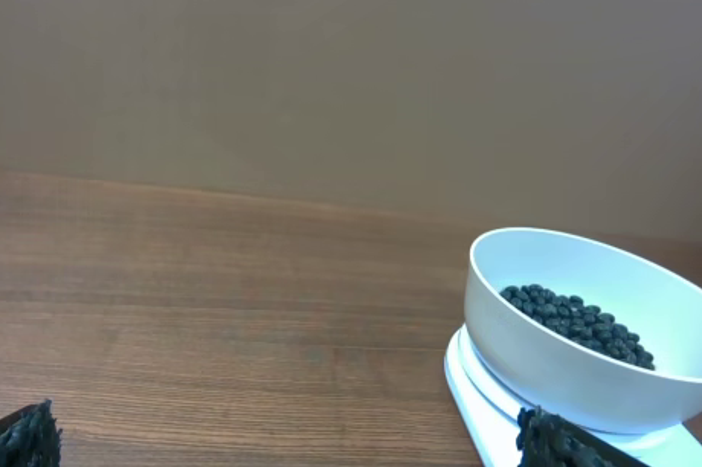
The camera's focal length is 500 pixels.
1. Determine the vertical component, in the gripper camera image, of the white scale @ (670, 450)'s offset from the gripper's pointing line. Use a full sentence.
In the tool frame, the up-or-down offset from the tool line to the white scale is 0.173 m down.
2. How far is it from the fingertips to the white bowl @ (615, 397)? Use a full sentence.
The gap between the jaw tips and the white bowl is about 0.235 m.
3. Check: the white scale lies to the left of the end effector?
no
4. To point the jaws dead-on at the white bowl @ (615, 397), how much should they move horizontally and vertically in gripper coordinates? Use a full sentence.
The in-plane displacement from the gripper axis to the white bowl @ (615, 397) amounts to 0.166 m right and 0.105 m down.
